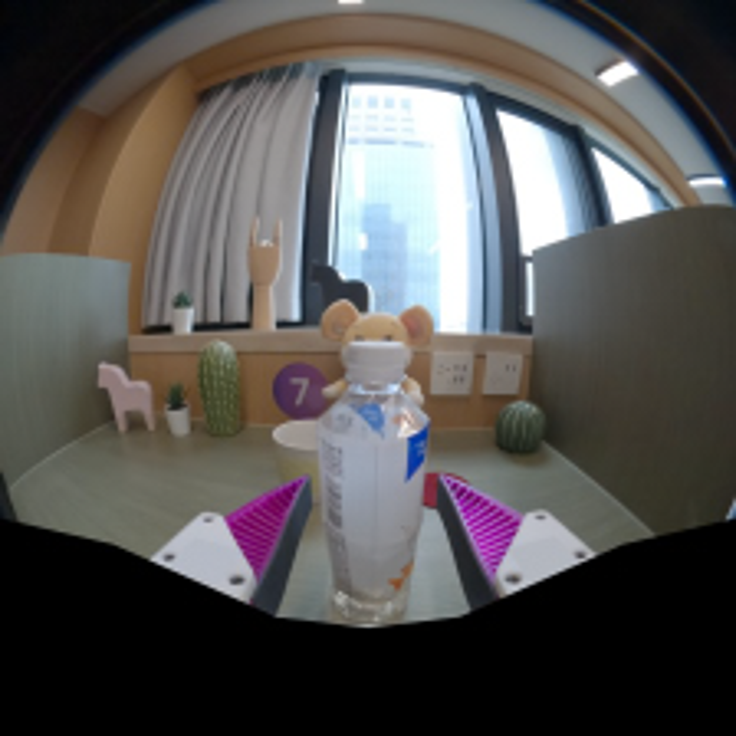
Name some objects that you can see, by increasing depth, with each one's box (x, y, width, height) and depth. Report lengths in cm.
clear plastic bottle: [319, 342, 111, 282]; 13.2 cm
white bowl: [273, 421, 46, 82]; 38.7 cm
tall green cactus: [197, 342, 46, 95]; 48.1 cm
small potted cactus: [164, 384, 27, 53]; 48.8 cm
mouse plush toy: [322, 299, 112, 105]; 49.8 cm
small potted cactus: [171, 292, 23, 43]; 55.6 cm
purple number disc: [273, 361, 56, 60]; 57.2 cm
wooden hand model: [246, 217, 37, 115]; 61.7 cm
gray curtain: [145, 62, 177, 263]; 74.9 cm

